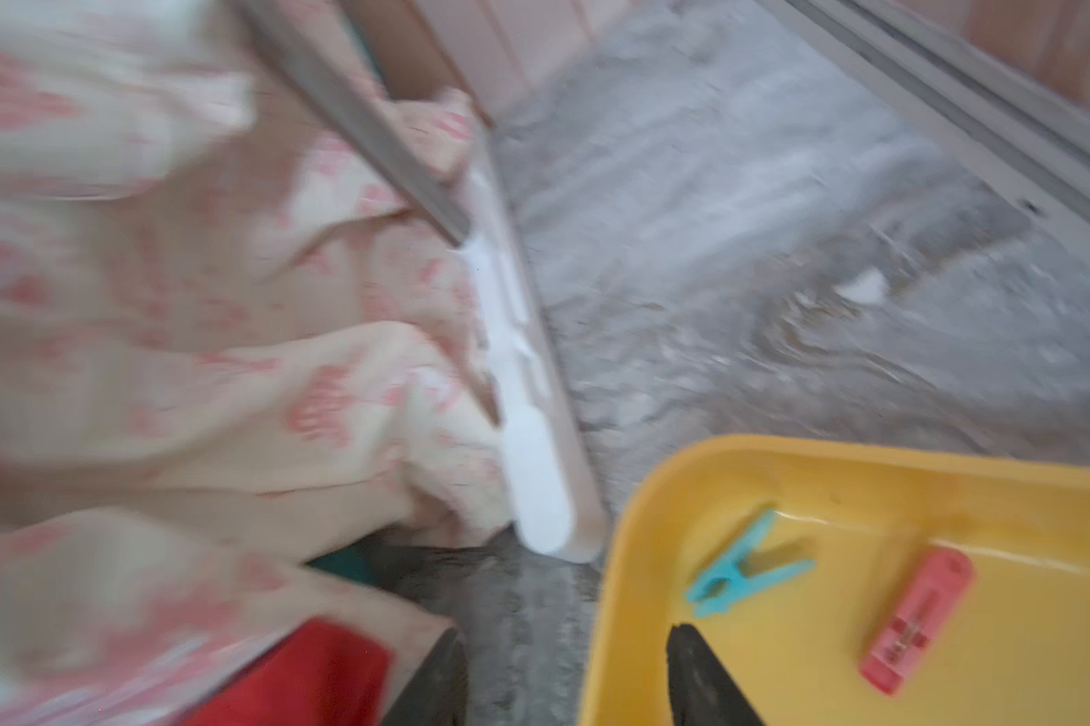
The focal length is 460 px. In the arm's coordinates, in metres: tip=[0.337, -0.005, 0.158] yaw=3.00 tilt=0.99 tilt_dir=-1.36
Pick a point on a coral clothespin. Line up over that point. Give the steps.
Coral clothespin: at (915, 621)
Where the gripper would land: (723, 636)
Gap right in the image ≈ 0.076 m
Gap up in the image ≈ 0.006 m
Image right, in the arm's axes = (cos(yaw), sin(yaw)) = (cos(3.00), sin(3.00)) = (-0.990, 0.141)
Image up, in the arm's axes = (-sin(yaw), cos(yaw)) = (-0.141, -0.990)
Move = gap right × image right + gap up × image up = 0.076 × (-0.990, 0.141) + 0.006 × (-0.141, -0.990) = (-0.076, 0.005) m
Goal = tip + move = (0.337, -0.005) + (-0.076, 0.005) = (0.261, 0.000) m
Length of the move = √((-0.076)² + 0.005²) = 0.076 m
Lined up to begin with (within 0.02 m)? 0.076 ≥ 0.02, so no
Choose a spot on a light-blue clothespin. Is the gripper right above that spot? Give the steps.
Light-blue clothespin: at (732, 573)
Where the gripper would land: (723, 636)
Gap right in the image ≈ 0.009 m
Gap up in the image ≈ 0.024 m
Image right, in the arm's axes = (cos(yaw), sin(yaw)) = (cos(3.00), sin(3.00)) = (-0.990, 0.141)
Image up, in the arm's axes = (-sin(yaw), cos(yaw)) = (-0.141, -0.990)
Move = gap right × image right + gap up × image up = 0.009 × (-0.990, 0.141) + 0.024 × (-0.141, -0.990) = (-0.012, -0.022) m
Goal = tip + move = (0.337, -0.005) + (-0.012, -0.022) = (0.325, -0.027) m
Length of the move = √((-0.012)² + (-0.022)²) = 0.025 m
Lined up (within 0.02 m)? 0.025 ≥ 0.02, so no
